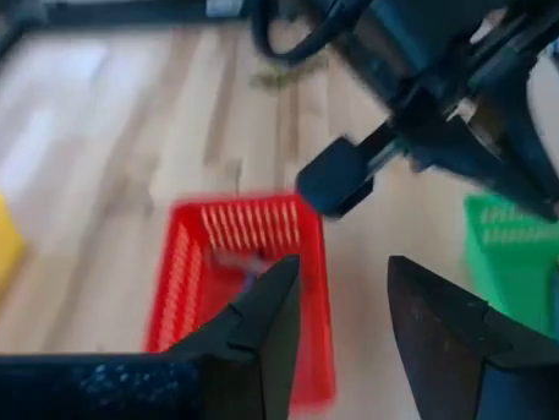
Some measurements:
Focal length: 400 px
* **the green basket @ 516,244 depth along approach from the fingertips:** 19 centimetres
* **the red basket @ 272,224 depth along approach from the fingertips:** 20 centimetres
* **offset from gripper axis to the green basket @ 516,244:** right: 15 centimetres, then down: 8 centimetres
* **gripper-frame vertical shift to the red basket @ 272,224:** down: 7 centimetres
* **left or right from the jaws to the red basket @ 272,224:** left
